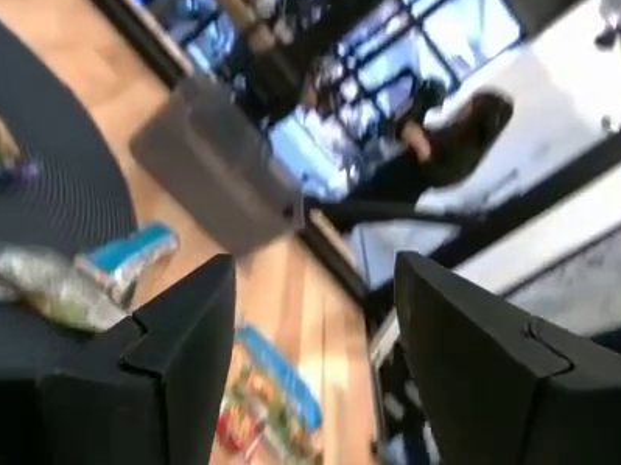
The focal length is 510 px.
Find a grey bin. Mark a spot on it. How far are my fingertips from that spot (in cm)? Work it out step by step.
Where the fingertips would meet: at (319, 278), depth ≈ 11.0 cm
Grey bin: at (201, 148), depth ≈ 51.0 cm
Ahead = object depth − fingertip depth = 51.0 − 11.0 = 40.0 cm
Right of the fingertips ≈ -8.2 cm
Down from the fingertips ≈ -6.1 cm
Distance = √(ahead² + right² + down²) = √(40.0² + (-8.2)² + (-6.1)²) = 41.3 cm
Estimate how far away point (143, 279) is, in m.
0.398
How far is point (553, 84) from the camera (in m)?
3.705
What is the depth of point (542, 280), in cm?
300.6
